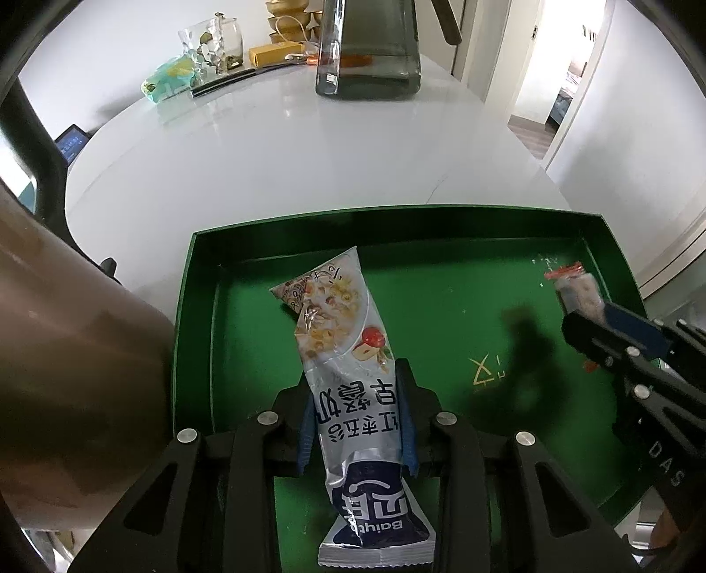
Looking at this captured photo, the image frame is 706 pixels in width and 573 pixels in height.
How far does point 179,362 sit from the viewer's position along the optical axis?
0.337ft

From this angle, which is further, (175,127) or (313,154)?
(175,127)

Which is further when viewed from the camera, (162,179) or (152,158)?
(152,158)

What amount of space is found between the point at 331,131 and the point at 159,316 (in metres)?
0.218

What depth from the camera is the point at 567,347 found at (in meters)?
0.134

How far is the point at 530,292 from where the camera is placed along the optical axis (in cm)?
15.0

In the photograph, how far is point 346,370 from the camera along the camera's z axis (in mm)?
99

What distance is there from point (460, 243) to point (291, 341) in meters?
0.119

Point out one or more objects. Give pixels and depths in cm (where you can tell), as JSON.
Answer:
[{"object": "green tray", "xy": [200, 282], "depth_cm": 13.2}, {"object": "yellow box", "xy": [273, 53]}, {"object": "brown chair", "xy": [57, 353]}]

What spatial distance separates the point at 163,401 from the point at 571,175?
1556 millimetres

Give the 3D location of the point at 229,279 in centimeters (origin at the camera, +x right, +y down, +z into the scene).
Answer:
(-7.5, -1.0, 15.2)

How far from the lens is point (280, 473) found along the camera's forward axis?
0.065m

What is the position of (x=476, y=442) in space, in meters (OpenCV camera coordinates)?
(0.035, 0.042, 0.064)

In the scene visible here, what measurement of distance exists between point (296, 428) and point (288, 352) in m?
0.064

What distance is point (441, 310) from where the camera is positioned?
144mm

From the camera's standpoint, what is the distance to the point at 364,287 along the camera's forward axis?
0.122 meters

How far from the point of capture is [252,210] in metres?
0.181

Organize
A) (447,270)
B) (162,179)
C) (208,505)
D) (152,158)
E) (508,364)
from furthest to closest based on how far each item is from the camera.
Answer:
(152,158) → (162,179) → (447,270) → (508,364) → (208,505)
